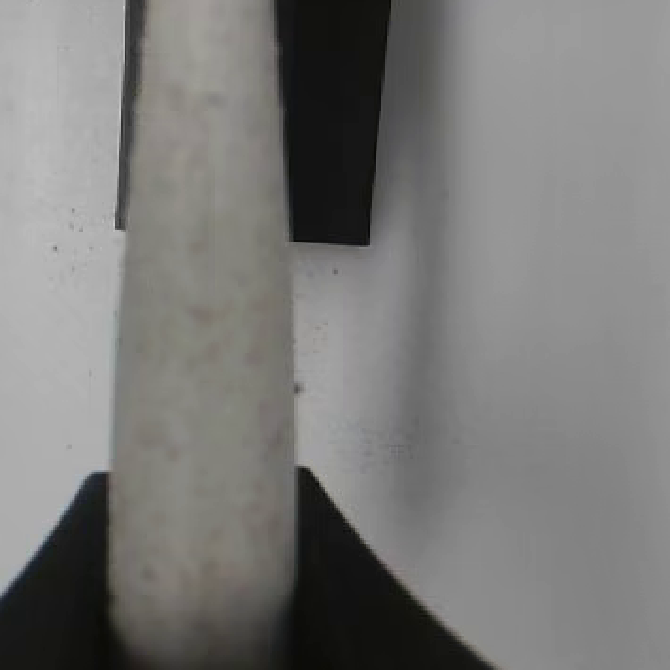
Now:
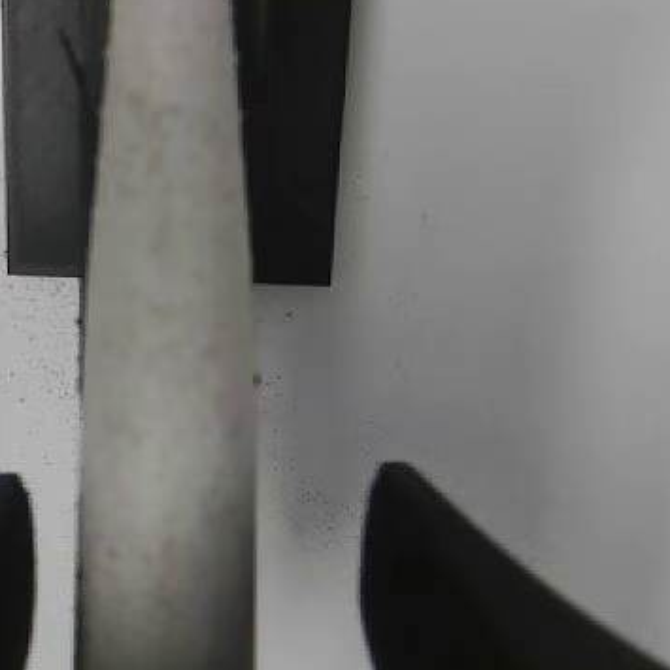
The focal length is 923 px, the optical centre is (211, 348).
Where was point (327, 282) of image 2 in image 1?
[366, 242]
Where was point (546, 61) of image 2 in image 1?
[546, 73]
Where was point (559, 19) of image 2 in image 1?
[556, 41]
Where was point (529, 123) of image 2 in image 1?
[533, 122]
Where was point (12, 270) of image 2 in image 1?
[119, 229]
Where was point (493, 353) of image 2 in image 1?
[505, 310]
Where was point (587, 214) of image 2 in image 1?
[582, 196]
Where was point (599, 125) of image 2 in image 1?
[590, 124]
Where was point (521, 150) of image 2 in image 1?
[527, 143]
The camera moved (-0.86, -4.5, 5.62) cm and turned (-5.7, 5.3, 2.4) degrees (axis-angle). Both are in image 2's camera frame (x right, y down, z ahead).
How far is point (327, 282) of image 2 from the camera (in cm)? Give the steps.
In image 1: (366, 242)
Lens distortion: small
Corrected for the turn = (366, 242) rotated by (5.7, -5.3, -2.4) degrees = (275, 145)
Disparity in y = 145 - 282 = -137 px
Pixels from centre = 145 - 348 = -203 px
Depth = (focal length × move down - pixels from centre × move ahead) / disparity = (923 × (-4.5) - (-203) × 5.62) / (-137) = (-4153.5 - (-1140.86)) / (-137) = -3012.64 / (-137) = 22.0 cm
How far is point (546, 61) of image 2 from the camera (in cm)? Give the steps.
In image 1: (546, 73)
Lens distortion: small
Corrected for the turn = (546, 73) rotated by (5.7, -5.3, -2.4) degrees = (449, -33)
Disparity in x = 449 - 546 = -97 px
Pixels from centre = 449 - 211 = 238 px
Depth = (focal length × move right - pixels from centre × move ahead) / disparity = (923 × (-0.86) - 238 × 5.62) / (-97) = (-793.78 - 1337.56) / (-97) = -2131.34 / (-97) = 22.0 cm
